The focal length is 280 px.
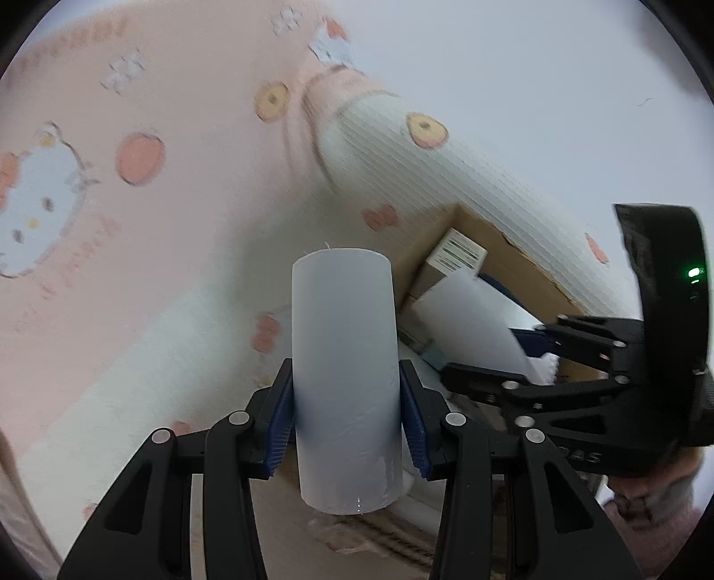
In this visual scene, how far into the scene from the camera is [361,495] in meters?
0.083

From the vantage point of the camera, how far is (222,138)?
0.887 ft

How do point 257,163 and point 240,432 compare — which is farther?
point 257,163

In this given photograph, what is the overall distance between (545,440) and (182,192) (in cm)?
38.6

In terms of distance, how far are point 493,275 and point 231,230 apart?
0.339m

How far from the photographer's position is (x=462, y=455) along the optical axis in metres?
0.062

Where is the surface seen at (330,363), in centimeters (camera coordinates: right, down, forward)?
(-0.9, 2.3, 9.7)

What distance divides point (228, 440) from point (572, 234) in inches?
13.83

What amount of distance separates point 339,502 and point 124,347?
0.358 metres

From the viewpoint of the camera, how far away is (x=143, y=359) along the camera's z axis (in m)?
0.272

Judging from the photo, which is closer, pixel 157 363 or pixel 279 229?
pixel 157 363

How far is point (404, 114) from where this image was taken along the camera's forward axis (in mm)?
277

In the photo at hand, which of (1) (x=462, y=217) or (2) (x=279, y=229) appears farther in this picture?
(2) (x=279, y=229)

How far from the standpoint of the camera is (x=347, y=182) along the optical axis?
0.363 meters

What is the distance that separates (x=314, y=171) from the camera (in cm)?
37.3

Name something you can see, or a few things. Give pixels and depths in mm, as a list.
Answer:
- white paper roll (346, 357): 97 mm
- cardboard box (527, 263): 261 mm

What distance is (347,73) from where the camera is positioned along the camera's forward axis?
286mm

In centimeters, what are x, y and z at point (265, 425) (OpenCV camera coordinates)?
(-2.8, 3.9, 7.5)
